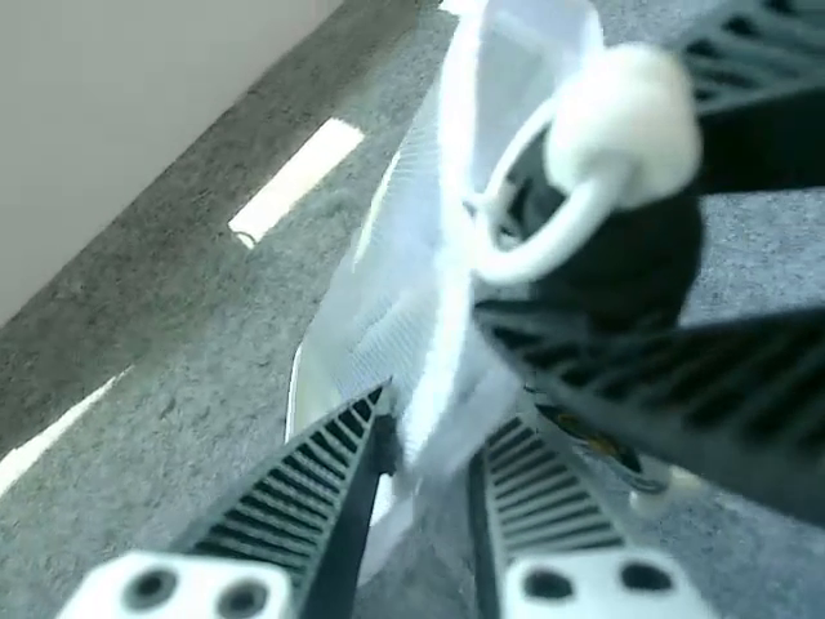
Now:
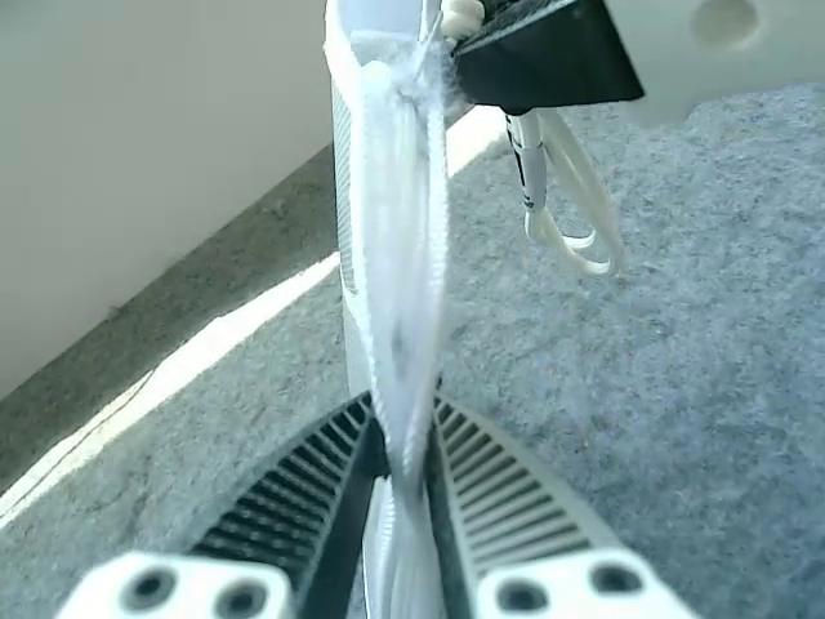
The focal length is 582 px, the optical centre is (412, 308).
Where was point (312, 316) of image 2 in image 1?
[132, 440]
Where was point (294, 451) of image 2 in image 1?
on the gripper
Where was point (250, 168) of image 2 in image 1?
[37, 243]
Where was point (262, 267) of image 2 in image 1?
[64, 374]
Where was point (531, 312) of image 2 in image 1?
hidden
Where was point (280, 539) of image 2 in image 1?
on the gripper
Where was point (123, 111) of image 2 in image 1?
out of view
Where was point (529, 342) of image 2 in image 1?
hidden
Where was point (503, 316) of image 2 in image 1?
hidden
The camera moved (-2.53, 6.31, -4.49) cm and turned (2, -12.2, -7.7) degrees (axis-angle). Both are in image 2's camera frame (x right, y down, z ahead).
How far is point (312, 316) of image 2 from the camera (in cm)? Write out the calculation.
In image 1: (132, 440)
Lens distortion: small
Without the rotation = (132, 440) rotated by (-2, 12.2, 7.7) degrees = (256, 422)
Disparity in y = 422 - 316 = 106 px
Pixels from centre = 422 - 308 = 114 px
Depth = (focal length · move down - pixels from centre · move ahead) / disparity = (582 · 6.31 - 114 · (-4.49)) / 106 = (3672.42 - (-511.86)) / 106 = 4184.28 / 106 = 39.5 cm
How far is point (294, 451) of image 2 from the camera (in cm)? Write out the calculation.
In image 1: it moves with the camera, so can't triangulate
Depth by eye ≈ 11.1 cm
